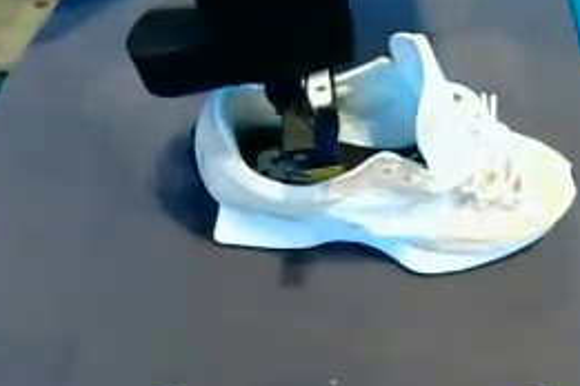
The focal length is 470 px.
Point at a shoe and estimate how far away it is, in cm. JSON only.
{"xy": [450, 194], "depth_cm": 29.7}
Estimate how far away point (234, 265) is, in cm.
34.3
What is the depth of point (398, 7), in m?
0.470
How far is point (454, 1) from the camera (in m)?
0.486
